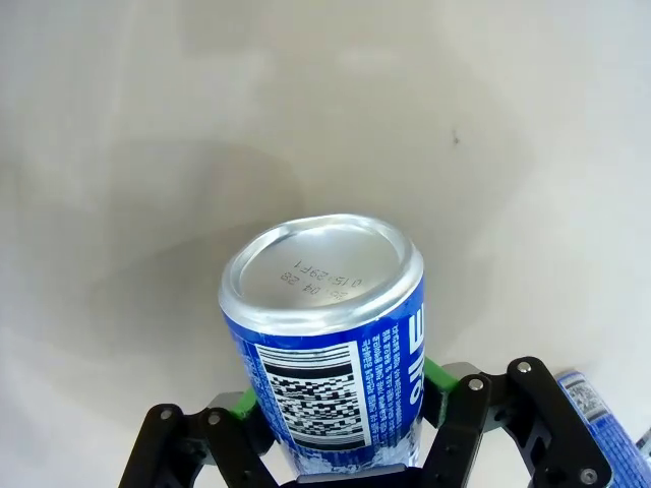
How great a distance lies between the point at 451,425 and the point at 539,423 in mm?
27

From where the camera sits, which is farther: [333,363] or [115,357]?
[115,357]

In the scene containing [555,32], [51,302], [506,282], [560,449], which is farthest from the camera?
[506,282]

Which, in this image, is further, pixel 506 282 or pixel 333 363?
pixel 506 282

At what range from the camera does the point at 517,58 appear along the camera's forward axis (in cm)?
10.4

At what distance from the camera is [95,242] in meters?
0.115

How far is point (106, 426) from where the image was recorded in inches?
6.49

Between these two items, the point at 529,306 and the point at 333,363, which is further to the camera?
the point at 529,306

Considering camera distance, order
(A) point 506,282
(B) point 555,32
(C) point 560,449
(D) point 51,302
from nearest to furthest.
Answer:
(C) point 560,449, (B) point 555,32, (D) point 51,302, (A) point 506,282

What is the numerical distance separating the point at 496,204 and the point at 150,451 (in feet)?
0.470

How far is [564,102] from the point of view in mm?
113

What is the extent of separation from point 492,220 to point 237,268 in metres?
0.098

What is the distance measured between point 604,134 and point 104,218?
0.658 ft

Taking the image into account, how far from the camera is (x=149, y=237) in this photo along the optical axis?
4.61 inches

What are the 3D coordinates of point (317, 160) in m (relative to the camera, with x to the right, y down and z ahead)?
(-0.003, -0.028, 0.114)

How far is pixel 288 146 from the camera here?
0.362ft

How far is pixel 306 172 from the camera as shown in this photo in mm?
115

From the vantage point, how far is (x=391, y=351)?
0.085m

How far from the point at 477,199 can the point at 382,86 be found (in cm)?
5.5

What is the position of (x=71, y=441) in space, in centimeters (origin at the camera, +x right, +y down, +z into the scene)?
(-16.1, 12.1, 17.0)

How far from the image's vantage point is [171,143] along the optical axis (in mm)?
103

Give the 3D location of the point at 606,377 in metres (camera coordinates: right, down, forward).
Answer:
(0.228, 0.104, 0.226)

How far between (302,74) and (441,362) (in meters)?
0.143
